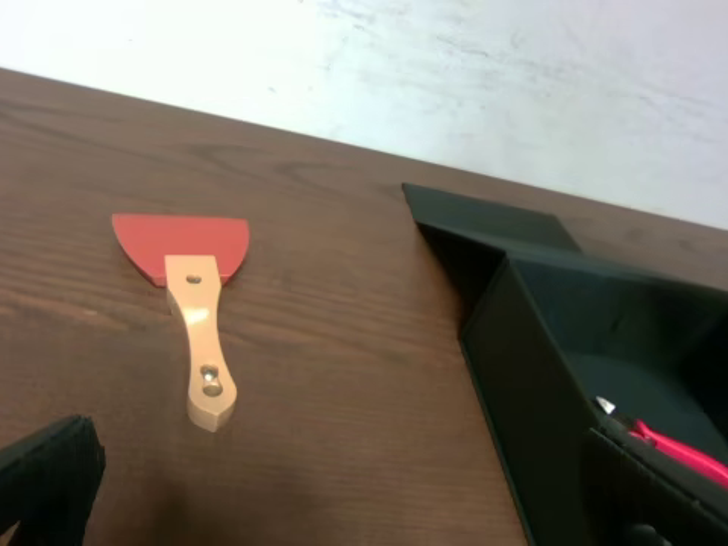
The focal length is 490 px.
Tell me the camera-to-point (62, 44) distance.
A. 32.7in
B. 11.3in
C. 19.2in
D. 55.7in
C
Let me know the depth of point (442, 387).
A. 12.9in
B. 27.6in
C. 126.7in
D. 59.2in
A
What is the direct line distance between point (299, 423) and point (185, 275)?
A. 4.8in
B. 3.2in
A
